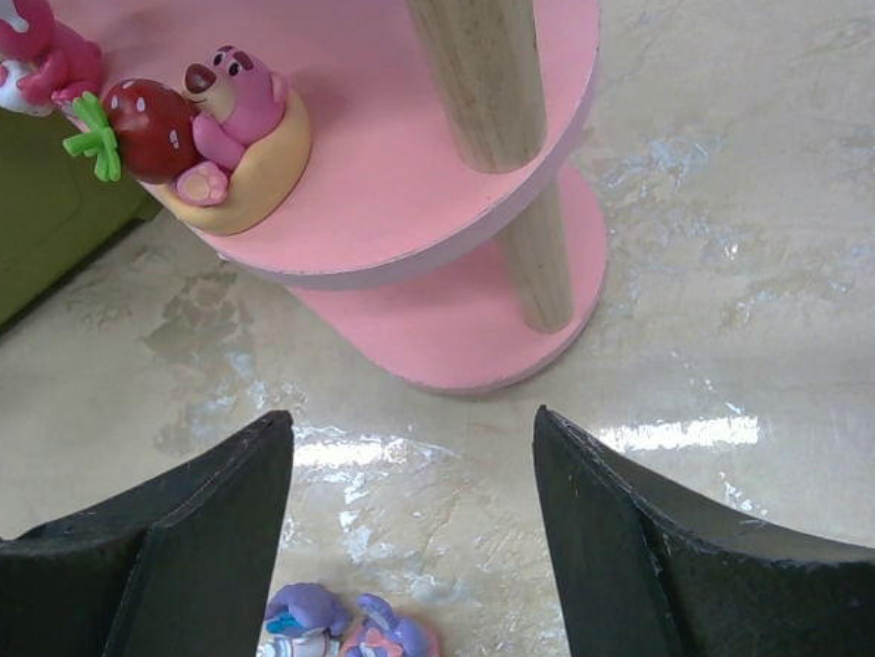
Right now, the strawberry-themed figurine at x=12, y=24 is 0.22 meters from the gripper tips.
